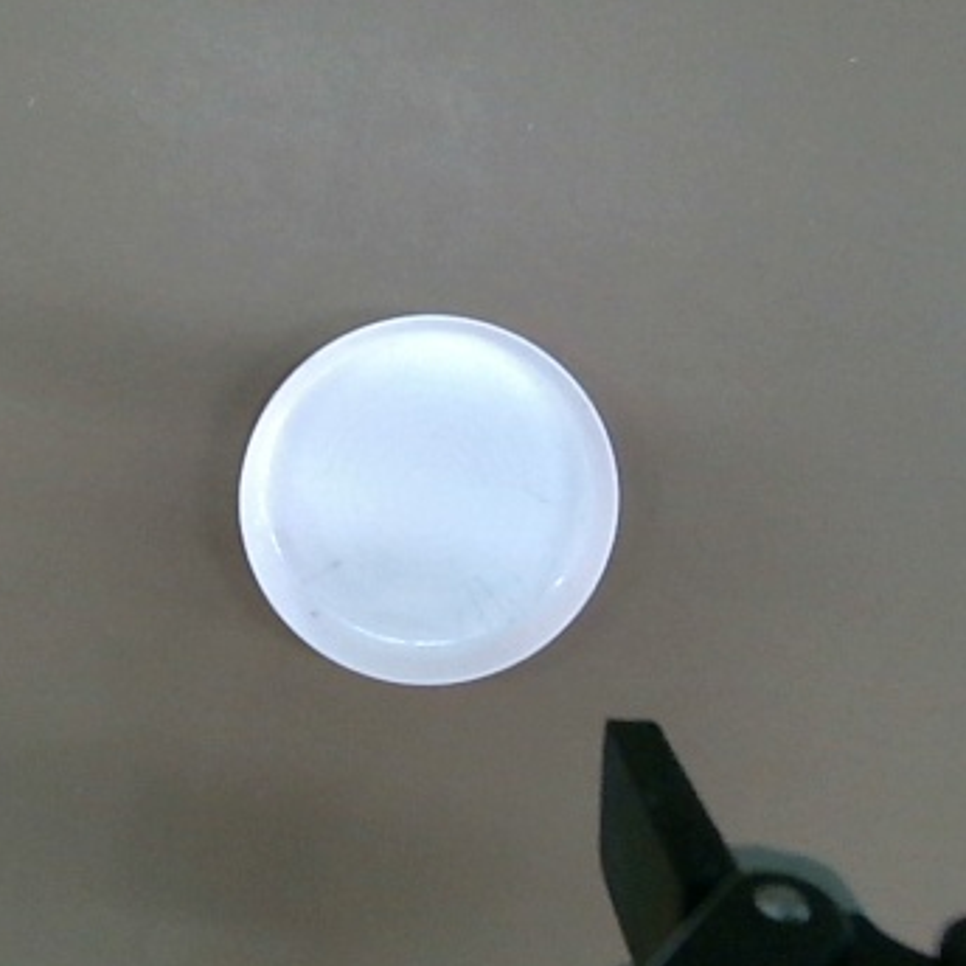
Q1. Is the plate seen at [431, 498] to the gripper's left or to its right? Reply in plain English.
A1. The plate is positioned to the gripper's right.

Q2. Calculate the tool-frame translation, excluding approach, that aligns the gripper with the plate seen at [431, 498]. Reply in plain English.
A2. In gripper coordinates, pointing the fingers straight at the plate seen at [431, 498] calls for a shift of 46 mm to the right and 58 mm down.

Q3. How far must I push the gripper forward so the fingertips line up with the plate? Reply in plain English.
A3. Projected onto the approach axis, the distance from the fingertips to the plate comes to 373 mm.

